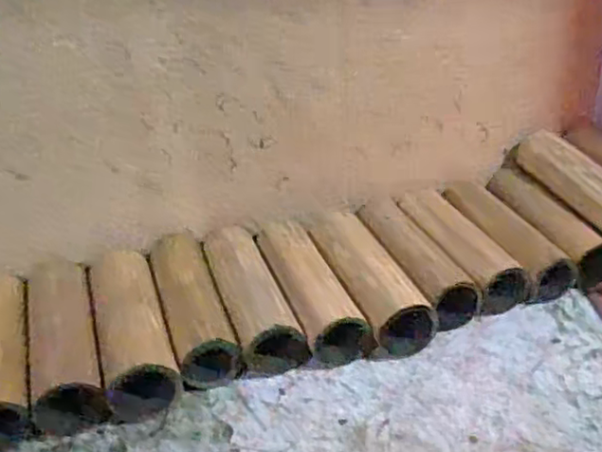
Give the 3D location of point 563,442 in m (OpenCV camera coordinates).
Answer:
(0.199, 0.165, 0.487)

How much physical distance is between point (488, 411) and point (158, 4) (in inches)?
17.34

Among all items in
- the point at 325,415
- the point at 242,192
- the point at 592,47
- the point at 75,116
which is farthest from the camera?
the point at 592,47

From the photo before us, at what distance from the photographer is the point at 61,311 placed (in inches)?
23.39

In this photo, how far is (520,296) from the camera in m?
0.60

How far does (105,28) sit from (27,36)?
0.06 metres

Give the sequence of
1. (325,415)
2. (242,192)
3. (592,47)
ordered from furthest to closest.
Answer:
(592,47), (242,192), (325,415)

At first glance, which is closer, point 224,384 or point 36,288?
point 224,384

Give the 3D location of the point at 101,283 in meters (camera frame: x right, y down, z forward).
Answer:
(-0.186, 0.054, 0.628)

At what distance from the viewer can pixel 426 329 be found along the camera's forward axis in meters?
0.56

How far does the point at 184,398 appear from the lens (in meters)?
0.54

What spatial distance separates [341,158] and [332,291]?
0.18 metres

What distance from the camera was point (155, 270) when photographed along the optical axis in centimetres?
64.3

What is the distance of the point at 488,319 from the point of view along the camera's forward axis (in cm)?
60.9

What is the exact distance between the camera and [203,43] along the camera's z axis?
1.977ft

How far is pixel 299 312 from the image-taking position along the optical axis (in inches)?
22.58

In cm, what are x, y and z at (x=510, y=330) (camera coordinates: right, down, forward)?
(19.3, 9.7, 59.5)

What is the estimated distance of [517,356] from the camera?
22.22 inches

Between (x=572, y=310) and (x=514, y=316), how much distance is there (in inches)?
2.24

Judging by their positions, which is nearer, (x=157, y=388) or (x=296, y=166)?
(x=157, y=388)

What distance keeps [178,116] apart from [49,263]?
0.19 meters

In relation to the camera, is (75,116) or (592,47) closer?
(75,116)

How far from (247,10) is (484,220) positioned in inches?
12.52
